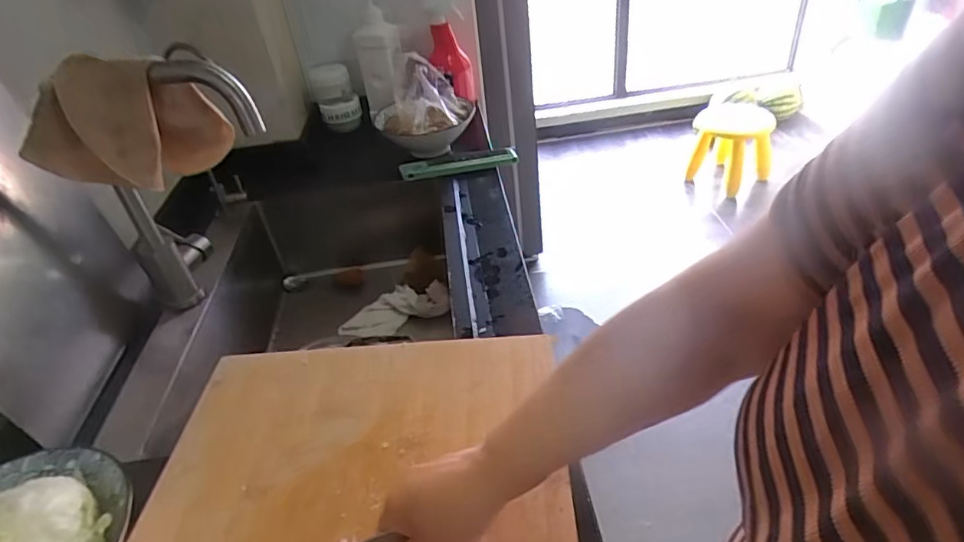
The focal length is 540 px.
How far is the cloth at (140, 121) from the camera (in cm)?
57.7
